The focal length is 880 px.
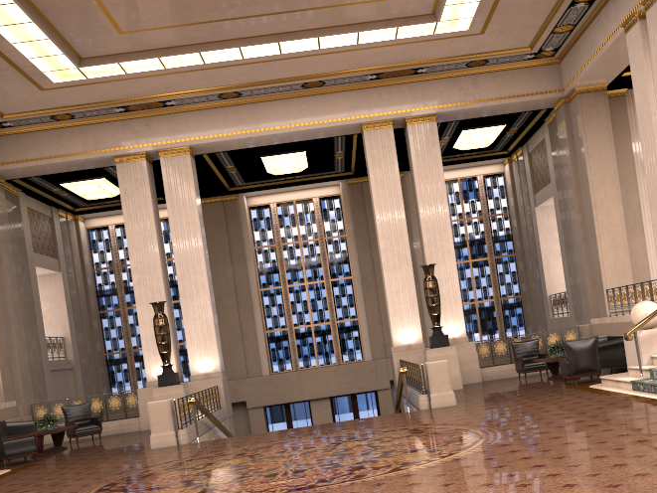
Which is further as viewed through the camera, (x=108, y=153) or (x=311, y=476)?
(x=108, y=153)

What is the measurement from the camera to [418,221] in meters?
21.0

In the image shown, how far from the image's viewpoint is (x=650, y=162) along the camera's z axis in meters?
15.6

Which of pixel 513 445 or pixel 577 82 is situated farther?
pixel 577 82

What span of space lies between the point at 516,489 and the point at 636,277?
1493 centimetres

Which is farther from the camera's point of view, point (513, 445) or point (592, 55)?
point (592, 55)

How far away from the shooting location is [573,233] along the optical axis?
21.2 m

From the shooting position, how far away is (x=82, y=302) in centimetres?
2675

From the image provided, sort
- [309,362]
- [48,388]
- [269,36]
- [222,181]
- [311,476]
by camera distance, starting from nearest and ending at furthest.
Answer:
[311,476], [269,36], [48,388], [222,181], [309,362]

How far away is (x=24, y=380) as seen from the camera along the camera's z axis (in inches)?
810

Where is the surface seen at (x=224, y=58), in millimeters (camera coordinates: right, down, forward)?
(-2065, -3721, 18149)

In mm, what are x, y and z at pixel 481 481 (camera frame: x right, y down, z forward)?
(1308, 2004, 7277)

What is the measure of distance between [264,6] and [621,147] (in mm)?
9444

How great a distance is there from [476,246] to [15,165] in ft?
45.9

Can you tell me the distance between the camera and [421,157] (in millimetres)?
20782

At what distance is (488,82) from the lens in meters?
20.8

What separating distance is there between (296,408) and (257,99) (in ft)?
34.1

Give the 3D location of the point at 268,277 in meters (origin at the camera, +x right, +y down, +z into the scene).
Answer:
(-1.88, 1.00, 27.90)

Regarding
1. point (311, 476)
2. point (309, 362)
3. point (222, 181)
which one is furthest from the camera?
point (309, 362)

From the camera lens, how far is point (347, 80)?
802 inches

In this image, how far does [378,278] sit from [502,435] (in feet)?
56.5

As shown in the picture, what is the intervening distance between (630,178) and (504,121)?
3982 millimetres

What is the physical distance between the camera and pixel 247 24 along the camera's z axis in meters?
16.9
